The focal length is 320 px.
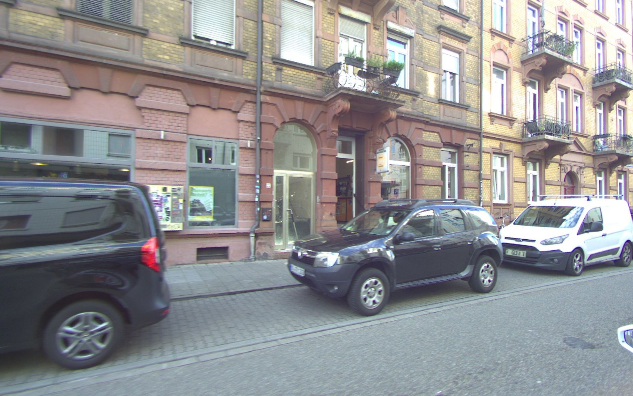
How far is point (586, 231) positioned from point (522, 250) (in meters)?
1.73

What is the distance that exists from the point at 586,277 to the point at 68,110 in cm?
1171

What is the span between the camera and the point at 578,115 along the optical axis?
57.4 feet

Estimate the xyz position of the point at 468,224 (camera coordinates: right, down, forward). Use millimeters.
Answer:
(2790, 427, 6040)

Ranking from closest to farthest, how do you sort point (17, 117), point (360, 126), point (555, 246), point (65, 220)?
1. point (65, 220)
2. point (17, 117)
3. point (555, 246)
4. point (360, 126)

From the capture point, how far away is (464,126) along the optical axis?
1284 centimetres

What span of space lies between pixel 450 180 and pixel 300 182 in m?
6.40

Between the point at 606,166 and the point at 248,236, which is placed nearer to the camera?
the point at 248,236

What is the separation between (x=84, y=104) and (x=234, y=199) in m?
3.81

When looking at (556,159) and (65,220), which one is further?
(556,159)

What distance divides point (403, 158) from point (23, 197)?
35.4ft

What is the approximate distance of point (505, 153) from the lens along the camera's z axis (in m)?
14.4

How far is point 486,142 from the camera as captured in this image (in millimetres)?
13733

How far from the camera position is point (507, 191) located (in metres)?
14.4

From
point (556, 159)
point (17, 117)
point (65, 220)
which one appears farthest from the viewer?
point (556, 159)

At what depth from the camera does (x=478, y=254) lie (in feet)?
19.6

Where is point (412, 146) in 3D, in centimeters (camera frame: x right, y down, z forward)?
(333, -184, 1156)

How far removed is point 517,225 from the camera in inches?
330

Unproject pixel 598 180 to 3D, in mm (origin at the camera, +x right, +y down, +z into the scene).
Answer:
(16170, -1119, 18759)

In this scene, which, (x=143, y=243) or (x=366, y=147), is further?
(x=366, y=147)

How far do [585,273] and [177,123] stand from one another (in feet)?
33.5

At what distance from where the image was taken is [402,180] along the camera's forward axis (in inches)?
475

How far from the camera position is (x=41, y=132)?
1095cm
